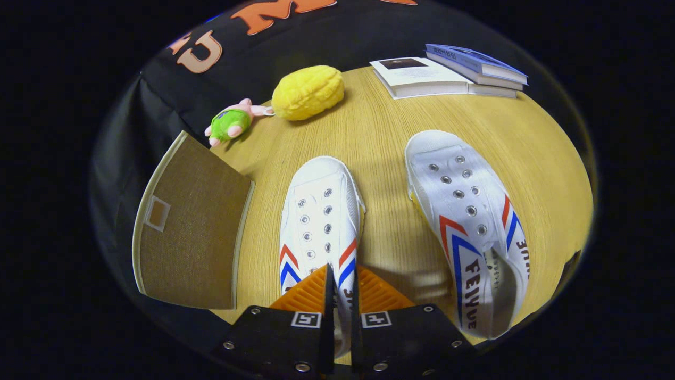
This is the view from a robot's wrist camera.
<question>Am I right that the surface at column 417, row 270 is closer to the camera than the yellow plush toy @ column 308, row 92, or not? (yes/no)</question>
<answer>yes</answer>
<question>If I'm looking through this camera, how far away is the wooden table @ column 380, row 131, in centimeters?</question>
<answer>about 24.0 centimeters</answer>
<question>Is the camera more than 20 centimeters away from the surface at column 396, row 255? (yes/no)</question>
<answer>no</answer>
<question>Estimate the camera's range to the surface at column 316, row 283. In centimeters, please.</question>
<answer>about 10.4 centimeters</answer>
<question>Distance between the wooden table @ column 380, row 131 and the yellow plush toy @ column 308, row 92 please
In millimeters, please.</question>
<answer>about 146 millimeters</answer>
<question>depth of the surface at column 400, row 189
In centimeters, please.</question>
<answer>about 18.3 centimeters</answer>
